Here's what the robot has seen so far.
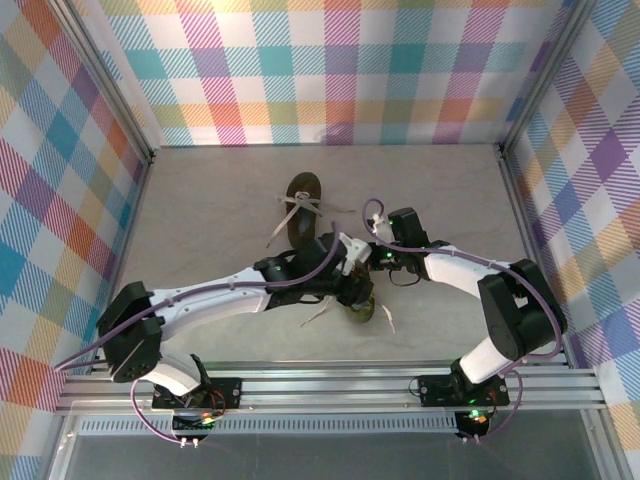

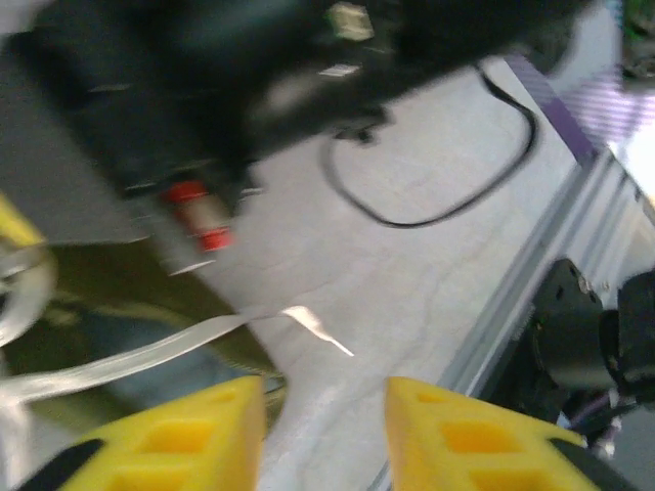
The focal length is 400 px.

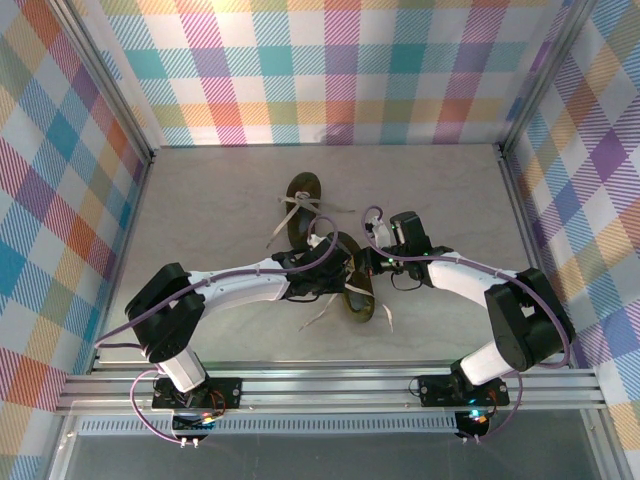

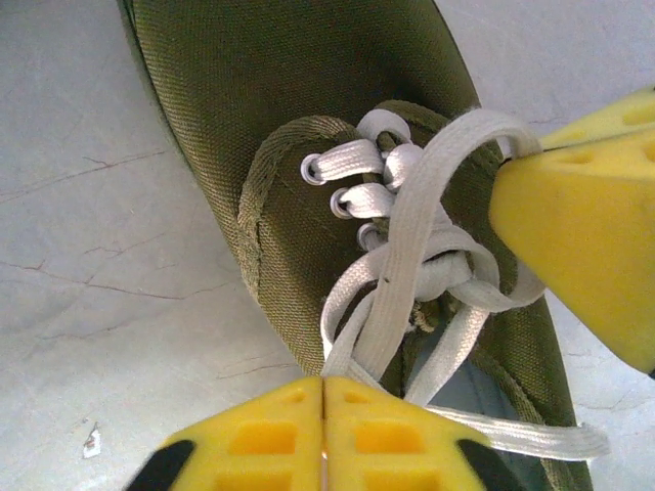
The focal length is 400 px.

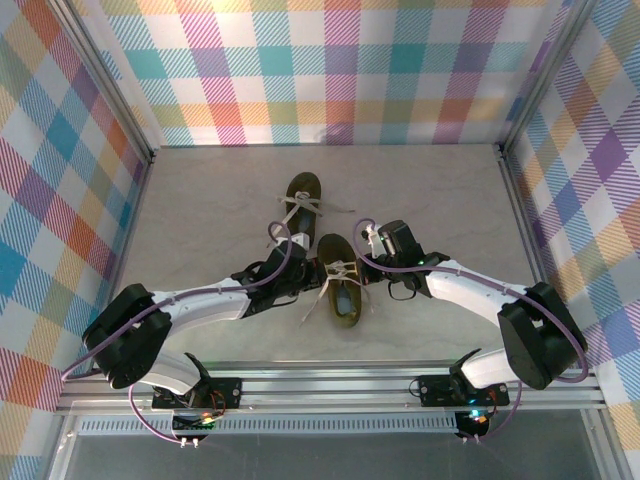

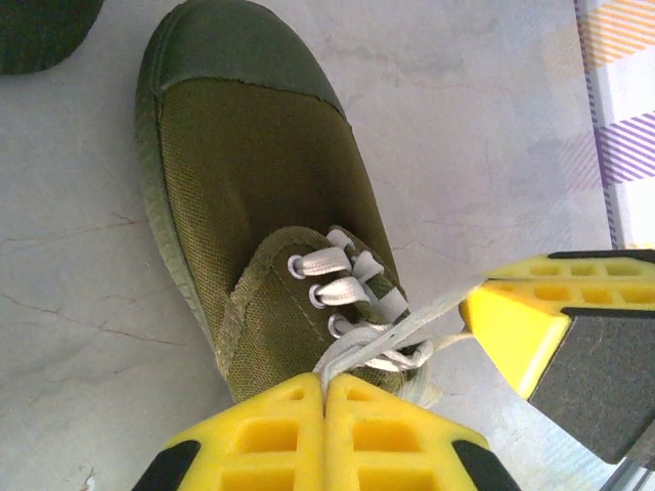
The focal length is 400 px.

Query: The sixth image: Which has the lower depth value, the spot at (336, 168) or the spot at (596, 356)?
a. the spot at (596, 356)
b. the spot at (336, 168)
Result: a
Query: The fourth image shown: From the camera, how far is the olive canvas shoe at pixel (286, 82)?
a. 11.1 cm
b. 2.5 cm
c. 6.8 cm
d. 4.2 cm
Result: a
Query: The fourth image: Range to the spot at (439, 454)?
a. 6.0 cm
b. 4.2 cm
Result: a
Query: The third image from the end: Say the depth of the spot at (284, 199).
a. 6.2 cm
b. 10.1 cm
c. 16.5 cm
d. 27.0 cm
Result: b
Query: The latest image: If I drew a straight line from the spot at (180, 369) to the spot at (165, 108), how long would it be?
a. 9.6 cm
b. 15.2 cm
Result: a
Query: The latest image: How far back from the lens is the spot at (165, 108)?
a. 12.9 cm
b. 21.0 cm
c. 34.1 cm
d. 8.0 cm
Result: a
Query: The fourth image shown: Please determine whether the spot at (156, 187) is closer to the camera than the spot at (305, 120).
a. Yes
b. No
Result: b
